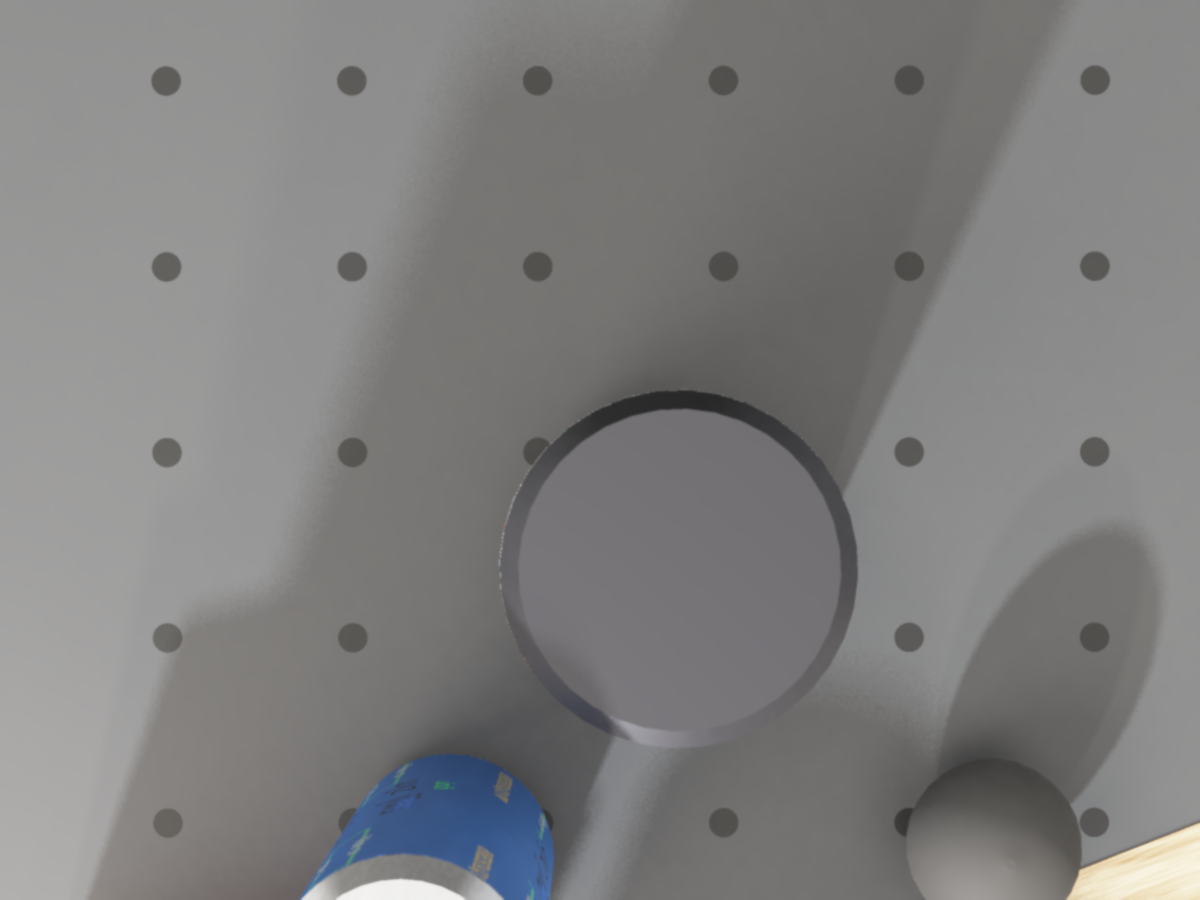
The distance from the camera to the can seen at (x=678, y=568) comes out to 42 centimetres.
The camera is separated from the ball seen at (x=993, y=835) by 49 centimetres.
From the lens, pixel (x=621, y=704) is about 42 centimetres away.
